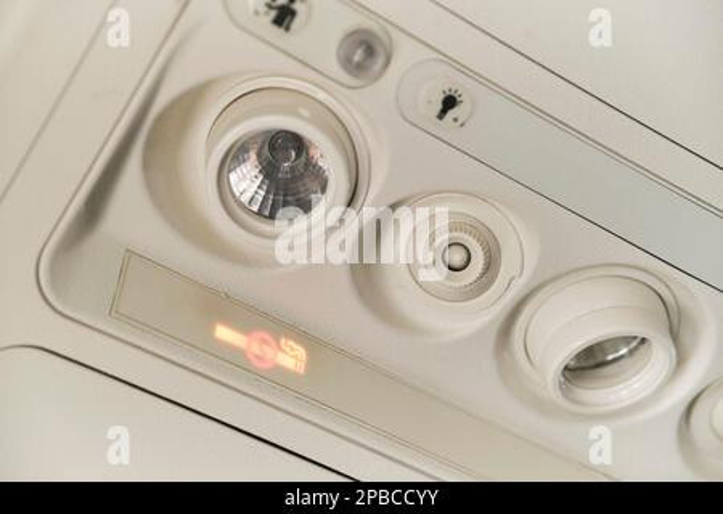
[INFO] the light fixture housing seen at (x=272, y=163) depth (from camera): 465 millimeters
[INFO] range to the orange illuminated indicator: 471 millimeters
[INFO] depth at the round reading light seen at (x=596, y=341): 469 millimeters
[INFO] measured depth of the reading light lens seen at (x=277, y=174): 466 millimeters
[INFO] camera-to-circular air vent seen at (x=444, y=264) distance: 475 millimeters
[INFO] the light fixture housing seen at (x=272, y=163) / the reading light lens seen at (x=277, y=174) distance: 4 millimeters
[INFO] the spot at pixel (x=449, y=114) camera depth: 440 millimeters
